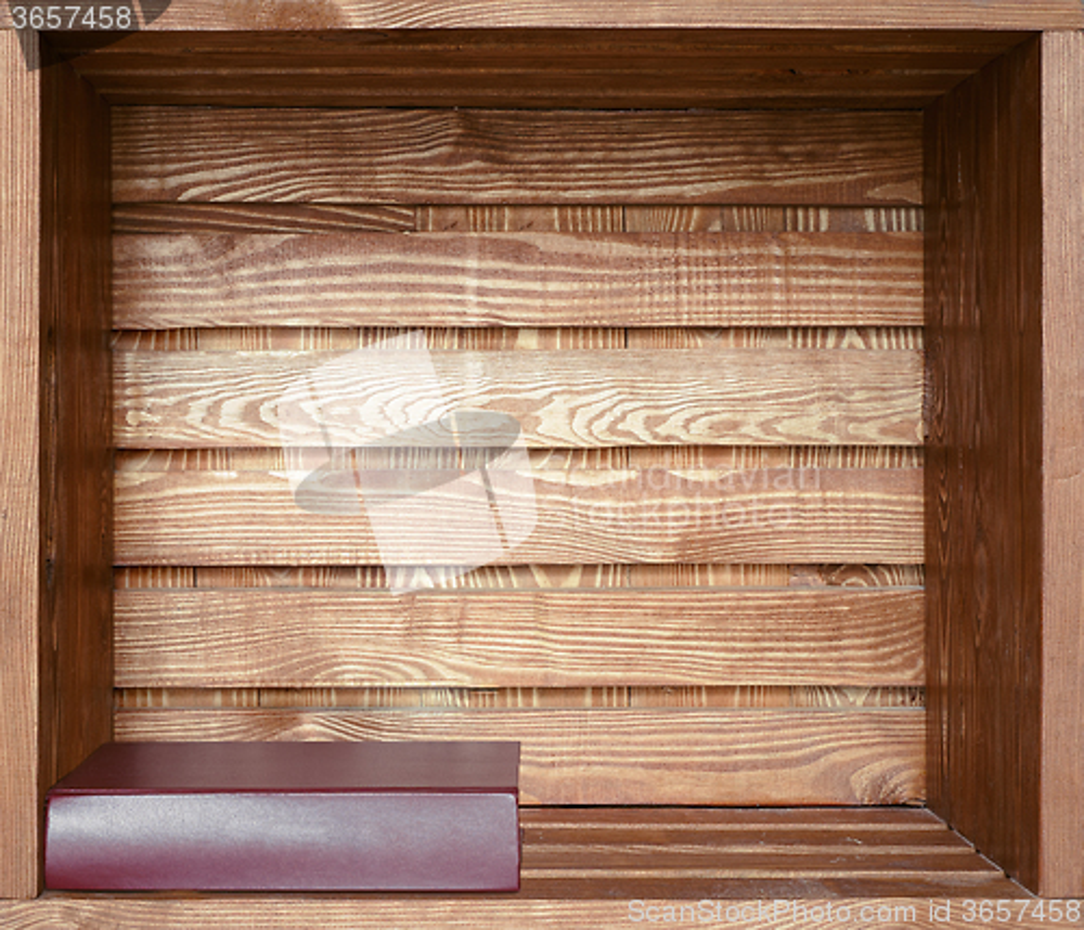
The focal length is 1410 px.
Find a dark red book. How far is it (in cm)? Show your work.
Position in the image: (289, 820)
Opposite edges: (46, 824), (514, 816)
Size in the image = sqrt((514 - 46)^2 + (824 - 816)^2) = 468 px
Real size: about 24.0 cm
Depth = focal length * real size / size in the image = 1410 * 24.0 / 468 = 72.3 cm
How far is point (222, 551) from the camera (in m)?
0.837
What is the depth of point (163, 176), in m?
0.839
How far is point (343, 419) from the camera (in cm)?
84.3
